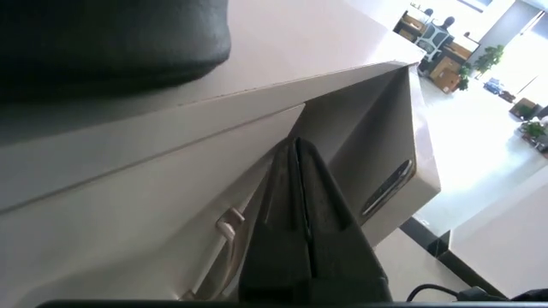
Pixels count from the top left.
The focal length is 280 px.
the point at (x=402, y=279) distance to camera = 49.0 inches.
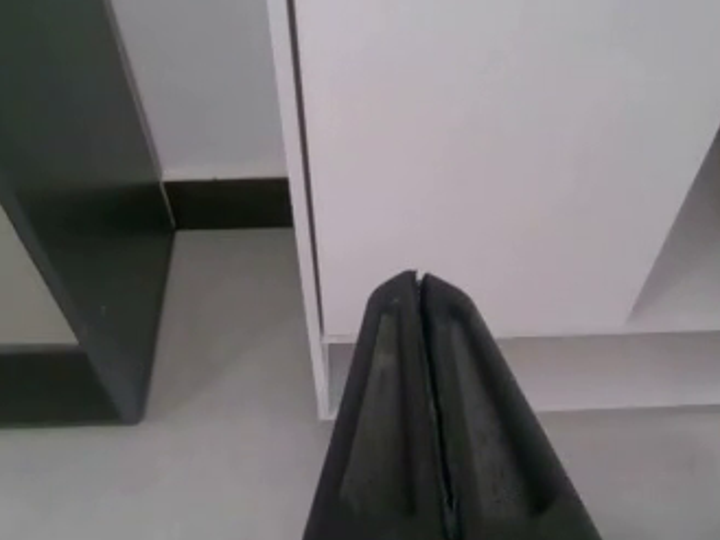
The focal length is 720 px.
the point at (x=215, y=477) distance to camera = 26.4 inches.
